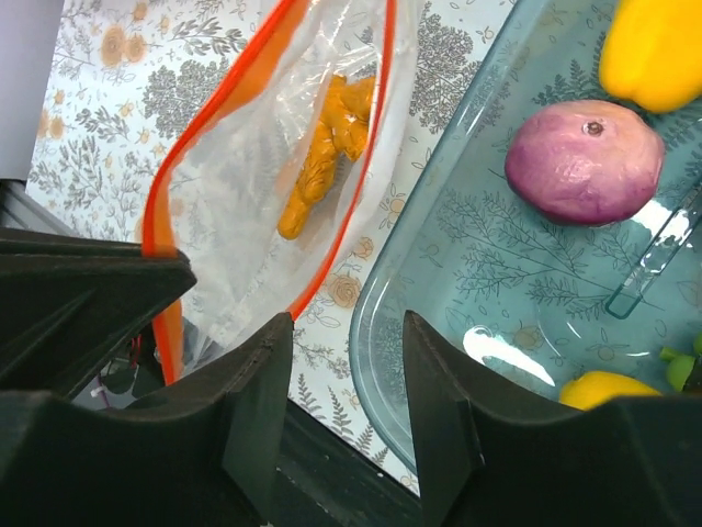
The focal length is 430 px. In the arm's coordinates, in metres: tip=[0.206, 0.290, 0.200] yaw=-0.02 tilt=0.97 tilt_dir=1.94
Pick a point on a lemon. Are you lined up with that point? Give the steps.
Lemon: at (590, 390)
Spot straight below the gripper: (472, 294)
Error right in the image ~ 0.075 m
Error up in the image ~ -0.048 m
Image right, in the arm's axes = (cos(yaw), sin(yaw)) = (cos(-0.02), sin(-0.02)) = (1.000, -0.020)
Image up, in the arm's axes = (-sin(yaw), cos(yaw)) = (0.020, 1.000)
Move = error right * image right + error up * image up = 0.075 * (1.000, -0.020) + (-0.048) * (0.020, 1.000) = (0.074, -0.050) m
New position = tip + move = (0.206, 0.290) + (0.074, -0.050) = (0.280, 0.240) m
Length of the move = sqrt(0.074**2 + (-0.050)**2) = 0.089 m
Lined up (within 0.02 m)? 0.089 >= 0.02, so no
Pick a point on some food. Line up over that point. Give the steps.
Food: at (584, 161)
Spot straight below the gripper: (472, 294)
Error right in the image ~ 0.072 m
Error up in the image ~ 0.072 m
Image right, in the arm's axes = (cos(yaw), sin(yaw)) = (cos(-0.02), sin(-0.02)) = (1.000, -0.020)
Image up, in the arm's axes = (-sin(yaw), cos(yaw)) = (0.020, 1.000)
Move = error right * image right + error up * image up = 0.072 * (1.000, -0.020) + 0.072 * (0.020, 1.000) = (0.073, 0.071) m
New position = tip + move = (0.206, 0.290) + (0.073, 0.071) = (0.279, 0.361) m
Length of the move = sqrt(0.073**2 + 0.071**2) = 0.102 m
Lined up to begin with (within 0.02 m)? 0.102 >= 0.02, so no
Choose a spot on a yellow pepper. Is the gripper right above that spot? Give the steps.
Yellow pepper: at (652, 54)
Spot straight below the gripper: (472, 294)
Error right in the image ~ 0.101 m
Error up in the image ~ 0.125 m
Image right, in the arm's axes = (cos(yaw), sin(yaw)) = (cos(-0.02), sin(-0.02)) = (1.000, -0.020)
Image up, in the arm's axes = (-sin(yaw), cos(yaw)) = (0.020, 1.000)
Move = error right * image right + error up * image up = 0.101 * (1.000, -0.020) + 0.125 * (0.020, 1.000) = (0.104, 0.123) m
New position = tip + move = (0.206, 0.290) + (0.104, 0.123) = (0.310, 0.413) m
Length of the move = sqrt(0.104**2 + 0.123**2) = 0.161 m
Lined up (within 0.02 m)? 0.161 >= 0.02, so no
